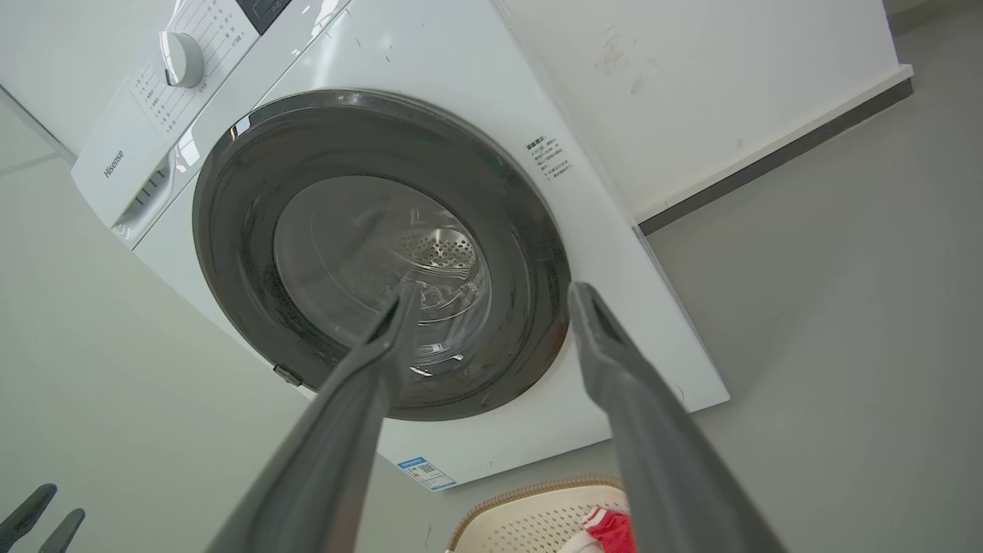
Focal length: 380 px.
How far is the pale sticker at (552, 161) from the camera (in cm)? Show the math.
Physical size ≈ 4.5 cm
Edges: (538, 138), (560, 175)
Size in the image = √((560 - 538)² + (175 - 138)²) = 43 px
Distance = focal length · physical size / size in the image = 380 · 4.5 / 43 = 39.8 cm
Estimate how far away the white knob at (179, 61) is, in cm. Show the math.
Physical size ≈ 5.6 cm
Edges: (176, 86), (184, 33)
Size in the image = √((184 - 176)² + (86 - 33)²) = 54 px
Distance = focal length · physical size / size in the image = 380 · 5.6 / 54 = 39.4 cm
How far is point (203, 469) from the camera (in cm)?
112.0
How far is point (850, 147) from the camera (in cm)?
82.2
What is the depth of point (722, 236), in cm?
88.6
